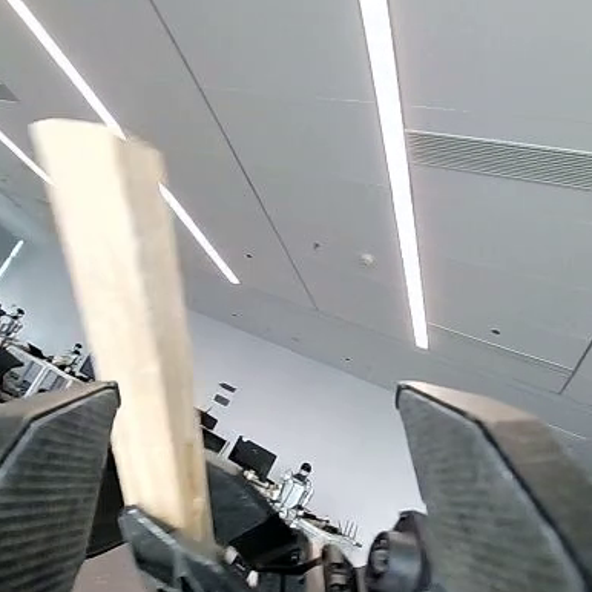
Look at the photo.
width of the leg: 1.2 inches
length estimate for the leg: 4.9 inches
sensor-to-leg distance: 5.3 inches
